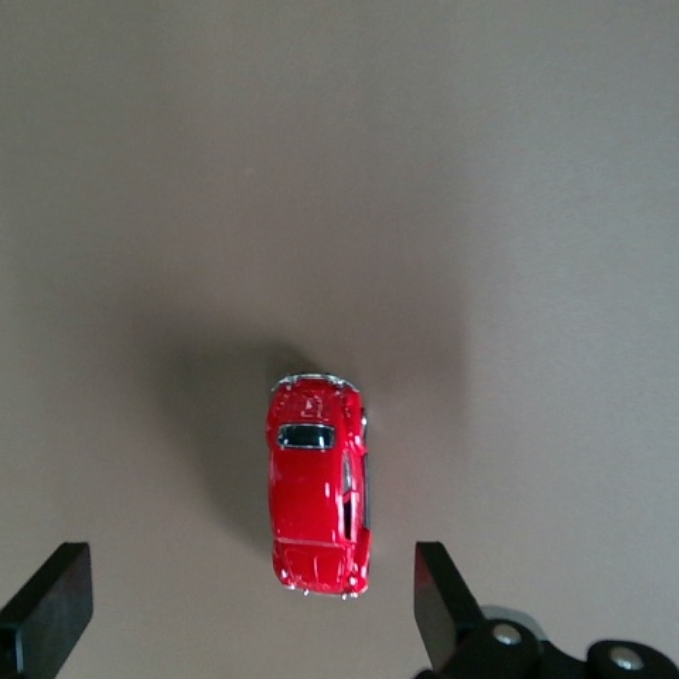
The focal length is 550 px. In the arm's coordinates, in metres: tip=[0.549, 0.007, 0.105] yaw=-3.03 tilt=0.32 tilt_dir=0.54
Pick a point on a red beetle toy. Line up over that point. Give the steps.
Red beetle toy: at (317, 484)
Going straight down, the gripper lands at: (312, 458)
Offset right in the picture: about 0.003 m
Offset up in the picture: about -0.011 m
Picture right, in the arm's axes = (cos(yaw), sin(yaw)) = (cos(-3.03), sin(-3.03)) = (-0.994, -0.111)
Picture up, in the arm's axes = (-sin(yaw), cos(yaw)) = (0.111, -0.994)
Move = offset right * picture right + offset up * picture up = 0.003 * (-0.994, -0.111) + (-0.011) * (0.111, -0.994) = (-0.004, 0.011) m
Goal = tip + move = (0.549, 0.007) + (-0.004, 0.011) = (0.545, 0.018) m
Length of the move = sqrt((-0.004)^2 + 0.011^2) = 0.012 m
Already lined up (within 0.02 m)? 0.012 < 0.02, so yes
